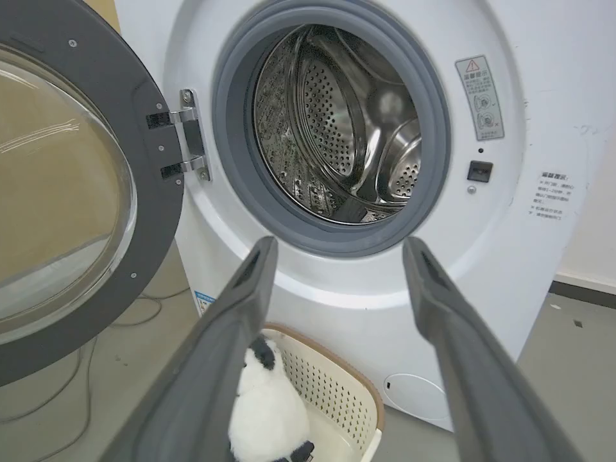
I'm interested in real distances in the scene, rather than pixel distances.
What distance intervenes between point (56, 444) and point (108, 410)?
0.093 meters

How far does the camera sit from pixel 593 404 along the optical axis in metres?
0.552

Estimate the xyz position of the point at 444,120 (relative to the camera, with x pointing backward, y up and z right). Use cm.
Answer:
(-31.7, 11.6, 14.3)

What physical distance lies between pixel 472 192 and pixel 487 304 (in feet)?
0.471

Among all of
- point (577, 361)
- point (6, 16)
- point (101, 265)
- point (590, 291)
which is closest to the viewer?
point (6, 16)

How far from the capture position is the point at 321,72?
2.324 ft

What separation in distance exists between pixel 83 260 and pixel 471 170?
0.495 metres

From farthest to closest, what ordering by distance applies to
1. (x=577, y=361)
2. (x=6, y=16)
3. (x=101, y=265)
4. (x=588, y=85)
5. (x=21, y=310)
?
(x=577, y=361) → (x=101, y=265) → (x=21, y=310) → (x=6, y=16) → (x=588, y=85)

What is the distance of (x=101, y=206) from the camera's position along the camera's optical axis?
43.5 cm

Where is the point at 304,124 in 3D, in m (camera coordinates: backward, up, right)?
(-0.769, 0.261, -0.007)

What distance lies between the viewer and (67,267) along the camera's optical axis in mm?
419

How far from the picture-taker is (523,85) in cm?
25.5

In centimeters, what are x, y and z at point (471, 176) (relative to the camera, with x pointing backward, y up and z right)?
(-32.7, 6.0, 17.7)

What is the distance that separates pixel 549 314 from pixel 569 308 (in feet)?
0.227

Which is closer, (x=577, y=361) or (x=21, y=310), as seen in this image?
(x=21, y=310)

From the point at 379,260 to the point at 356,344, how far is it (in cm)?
16.8

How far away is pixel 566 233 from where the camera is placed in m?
0.288

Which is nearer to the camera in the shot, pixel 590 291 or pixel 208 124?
pixel 208 124

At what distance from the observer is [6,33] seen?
1.010ft

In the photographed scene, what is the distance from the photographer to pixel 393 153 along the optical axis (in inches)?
29.13

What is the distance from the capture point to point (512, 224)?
0.312 metres

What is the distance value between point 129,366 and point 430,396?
63.9 centimetres

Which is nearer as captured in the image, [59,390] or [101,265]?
[101,265]
